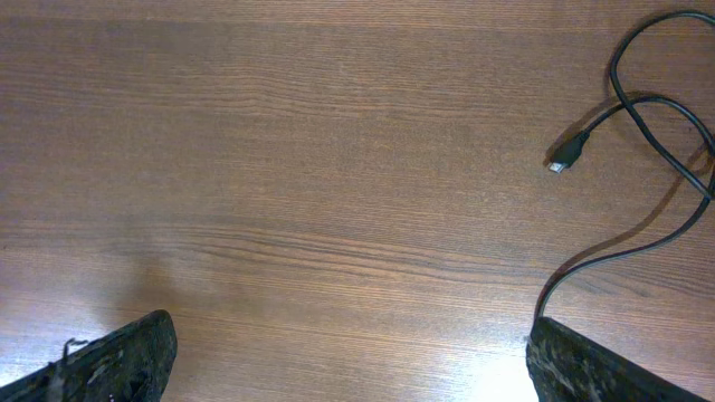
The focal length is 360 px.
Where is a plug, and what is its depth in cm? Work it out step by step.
Pixel: (564, 156)
Edge pixels: (550, 170), (589, 132)
Span in the image = √((589 − 550)² + (170 − 132)²) = 54 px
Physical span ≈ 5.5 cm
Distance = focal length × physical span / span in the image = 360 × 5.5 / 54 = 36.7 cm
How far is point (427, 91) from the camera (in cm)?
40.2
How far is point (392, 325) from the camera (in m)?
0.39
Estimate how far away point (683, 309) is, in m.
0.37
